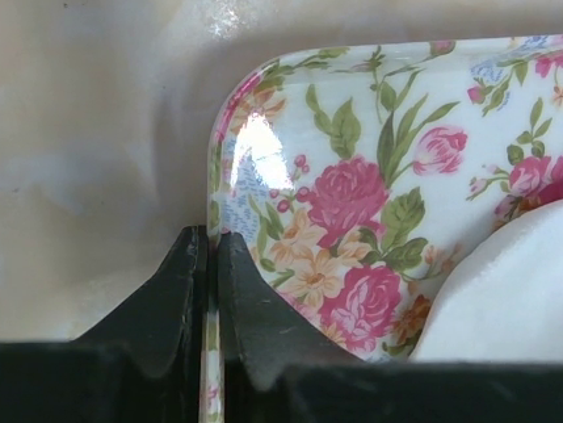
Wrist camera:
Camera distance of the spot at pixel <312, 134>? Its depth is about 15.5 centimetres.
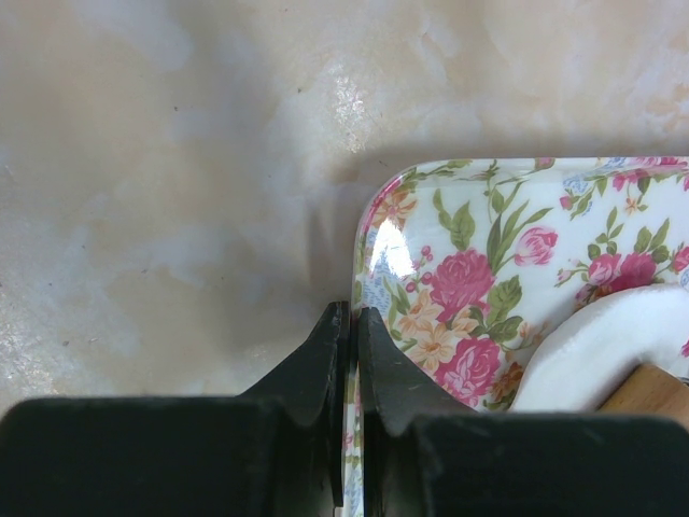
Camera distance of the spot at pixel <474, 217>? Its depth is about 15.8 centimetres.
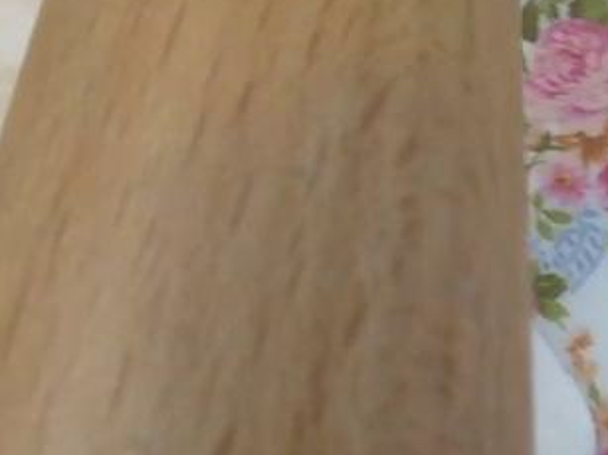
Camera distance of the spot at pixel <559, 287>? Its depth is about 21.8 centimetres.
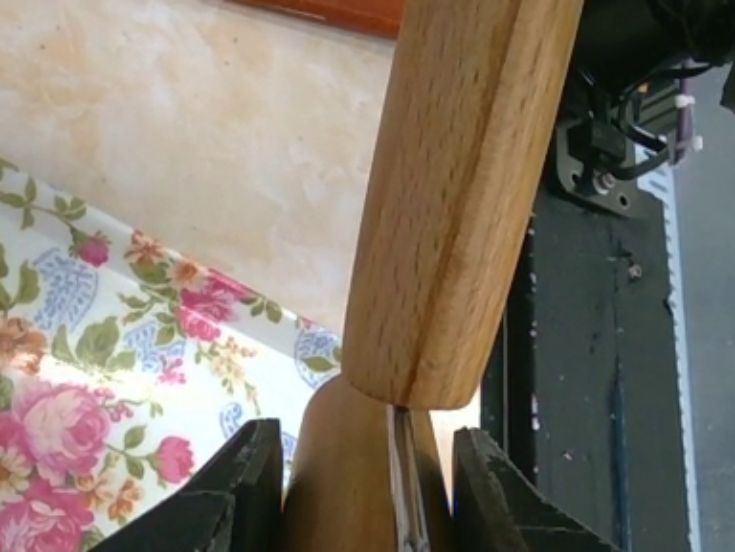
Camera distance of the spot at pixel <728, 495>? Its depth is about 47.0 centimetres.
